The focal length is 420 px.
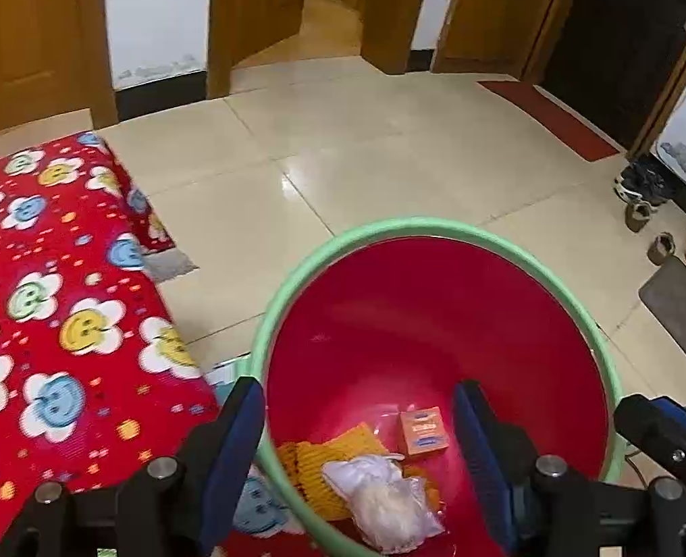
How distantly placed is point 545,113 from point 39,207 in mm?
2273

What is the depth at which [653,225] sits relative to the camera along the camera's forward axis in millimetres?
1395

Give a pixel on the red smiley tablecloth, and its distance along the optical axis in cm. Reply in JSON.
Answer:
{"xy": [31, 347], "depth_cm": 17.3}

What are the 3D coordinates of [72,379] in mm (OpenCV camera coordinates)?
(-133, 49, 168)

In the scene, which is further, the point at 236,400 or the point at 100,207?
the point at 100,207

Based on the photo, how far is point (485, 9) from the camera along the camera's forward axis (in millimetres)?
1722

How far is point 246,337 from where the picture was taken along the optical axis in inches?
32.97

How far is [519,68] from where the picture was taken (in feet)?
7.110

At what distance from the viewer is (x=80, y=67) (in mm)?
1168

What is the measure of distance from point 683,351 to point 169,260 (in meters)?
1.400

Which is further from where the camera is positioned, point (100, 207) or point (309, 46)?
point (309, 46)

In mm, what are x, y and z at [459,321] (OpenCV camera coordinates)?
(101, 37, 350)

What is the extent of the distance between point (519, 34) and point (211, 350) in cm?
234.3

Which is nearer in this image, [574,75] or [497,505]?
[497,505]

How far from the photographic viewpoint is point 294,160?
1250mm

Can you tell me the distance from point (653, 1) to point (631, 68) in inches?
17.43

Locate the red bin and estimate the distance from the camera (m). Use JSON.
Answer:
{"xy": [599, 355], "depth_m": 0.244}

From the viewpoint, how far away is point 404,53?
177.5 centimetres

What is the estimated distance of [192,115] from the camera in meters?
1.348

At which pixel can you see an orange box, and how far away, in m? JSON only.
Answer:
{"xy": [423, 431], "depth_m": 0.404}
